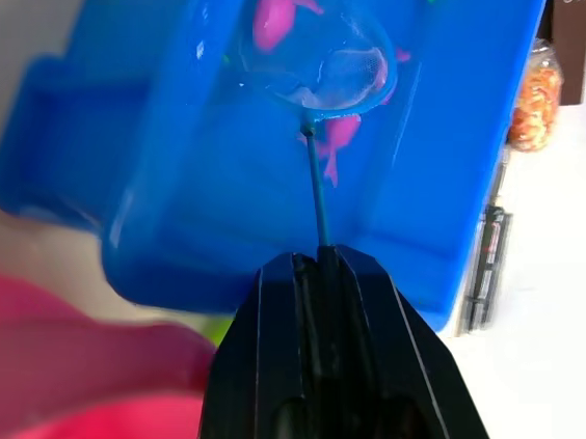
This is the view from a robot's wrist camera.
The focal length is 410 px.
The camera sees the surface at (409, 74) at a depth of 8.8 inches.
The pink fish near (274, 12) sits 6.0 inches from the camera.
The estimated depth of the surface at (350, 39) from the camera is 6.5 inches.
